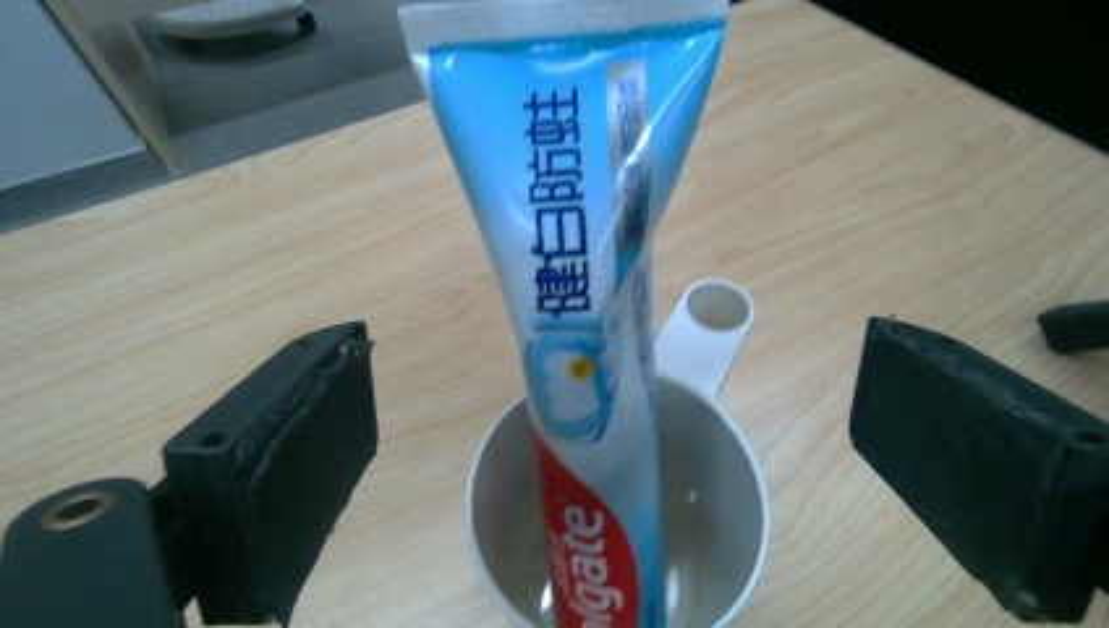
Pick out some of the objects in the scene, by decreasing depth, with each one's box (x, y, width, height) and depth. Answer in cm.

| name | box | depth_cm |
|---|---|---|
| white cup | [466, 280, 303, 348] | 16.4 |
| black plastic part | [850, 319, 259, 304] | 8.0 |
| black plastic part | [162, 324, 215, 299] | 7.5 |
| black plastic part | [0, 479, 183, 149] | 6.1 |

